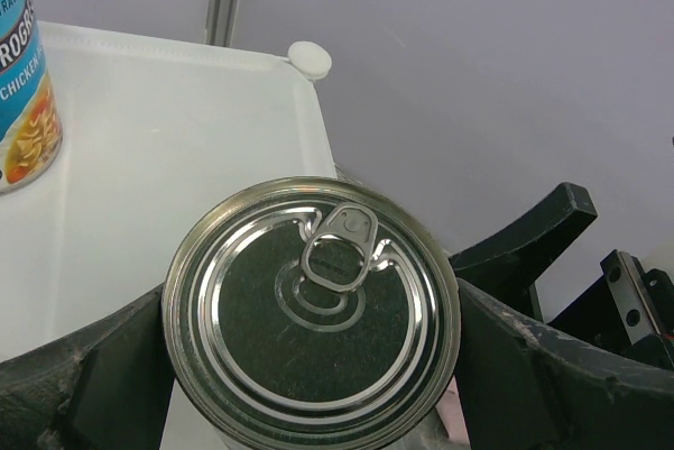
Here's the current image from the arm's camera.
Seen from the camera, does reaching the round corner knob at [308, 56] from its right put the hand between the tall can at [9, 131] and the round corner knob at [308, 56]?
no

With pixel x growing to the right, is the tall can at [9, 131]'s x-coordinate smaller or larger than the gripper's in the camera image?
smaller

Reading the photo row by row from the top, which of the tall can at [9, 131] or the round corner knob at [308, 56] would you reach first?
the round corner knob

If a gradient fades the image to black at its top edge, which of the silver can at [311, 305] or the round corner knob at [308, 56] would be dimmed more?
the round corner knob

